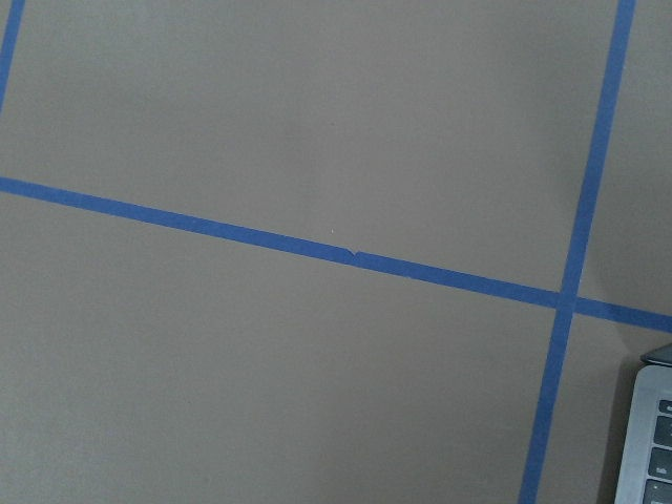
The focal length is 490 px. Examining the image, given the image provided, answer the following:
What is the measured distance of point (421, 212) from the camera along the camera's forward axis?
0.311 meters

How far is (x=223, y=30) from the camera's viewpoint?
32.9 cm

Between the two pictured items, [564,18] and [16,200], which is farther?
[16,200]

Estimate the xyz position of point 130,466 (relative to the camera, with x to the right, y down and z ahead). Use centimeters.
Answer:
(-13.7, 14.2, 32.5)

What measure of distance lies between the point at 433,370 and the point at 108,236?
0.234 meters

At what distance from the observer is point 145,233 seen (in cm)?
33.0

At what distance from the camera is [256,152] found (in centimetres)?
32.4

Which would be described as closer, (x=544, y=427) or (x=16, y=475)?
(x=544, y=427)

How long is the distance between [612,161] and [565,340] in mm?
114

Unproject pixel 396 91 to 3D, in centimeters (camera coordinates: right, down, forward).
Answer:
(3.9, -10.5, 31.5)

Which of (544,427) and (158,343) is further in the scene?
(158,343)

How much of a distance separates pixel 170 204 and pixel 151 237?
26 millimetres

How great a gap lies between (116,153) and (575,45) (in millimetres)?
309

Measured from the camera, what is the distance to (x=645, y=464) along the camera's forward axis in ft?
0.931

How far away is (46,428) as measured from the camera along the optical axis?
1.090 feet

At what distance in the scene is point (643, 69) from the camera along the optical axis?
29.9 centimetres

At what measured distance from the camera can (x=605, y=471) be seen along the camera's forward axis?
293 mm

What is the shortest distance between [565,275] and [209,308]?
0.227 meters

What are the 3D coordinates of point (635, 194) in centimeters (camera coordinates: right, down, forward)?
(18.3, -3.6, 29.7)

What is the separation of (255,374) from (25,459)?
17.3cm

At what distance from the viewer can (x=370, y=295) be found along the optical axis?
0.312 metres
